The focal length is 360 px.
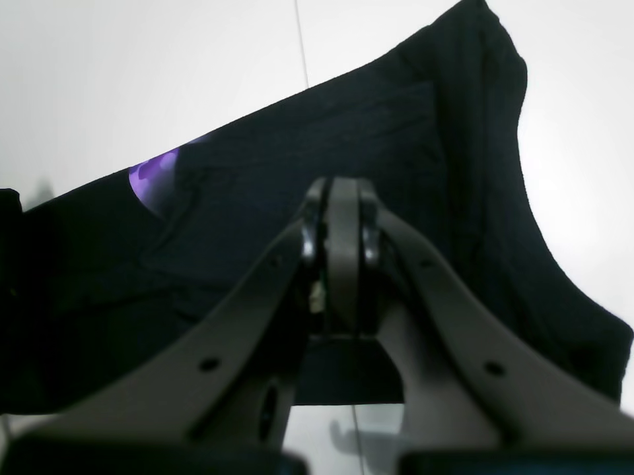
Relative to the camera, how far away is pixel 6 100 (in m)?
0.40

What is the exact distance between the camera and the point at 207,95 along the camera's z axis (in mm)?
283

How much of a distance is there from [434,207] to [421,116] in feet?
0.18

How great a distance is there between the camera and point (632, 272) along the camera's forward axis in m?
0.16

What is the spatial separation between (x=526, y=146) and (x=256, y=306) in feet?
0.60

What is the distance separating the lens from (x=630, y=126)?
16.7 cm

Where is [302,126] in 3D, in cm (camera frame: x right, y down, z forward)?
(-0.9, -7.5, 24.7)

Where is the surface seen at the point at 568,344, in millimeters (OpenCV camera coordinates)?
(130, 55, 175)

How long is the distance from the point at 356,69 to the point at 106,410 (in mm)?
228

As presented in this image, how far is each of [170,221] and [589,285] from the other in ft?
0.93

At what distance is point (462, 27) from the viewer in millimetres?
201

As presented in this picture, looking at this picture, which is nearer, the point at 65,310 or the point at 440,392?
the point at 440,392

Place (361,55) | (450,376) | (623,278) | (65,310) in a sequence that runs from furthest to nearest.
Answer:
(65,310)
(361,55)
(623,278)
(450,376)

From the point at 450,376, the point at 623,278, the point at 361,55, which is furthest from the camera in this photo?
the point at 361,55

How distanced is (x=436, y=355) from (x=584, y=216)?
0.535ft

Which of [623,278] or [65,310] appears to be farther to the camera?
[65,310]

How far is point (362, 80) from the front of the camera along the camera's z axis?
0.23 m

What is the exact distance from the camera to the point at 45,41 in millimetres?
378

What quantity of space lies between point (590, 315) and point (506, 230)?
5.9cm

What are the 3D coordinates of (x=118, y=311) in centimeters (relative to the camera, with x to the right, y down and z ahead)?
(-16.4, 6.1, 31.7)

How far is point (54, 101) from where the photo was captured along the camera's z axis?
0.36 m

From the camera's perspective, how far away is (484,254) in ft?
0.64

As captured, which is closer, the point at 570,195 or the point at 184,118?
the point at 570,195
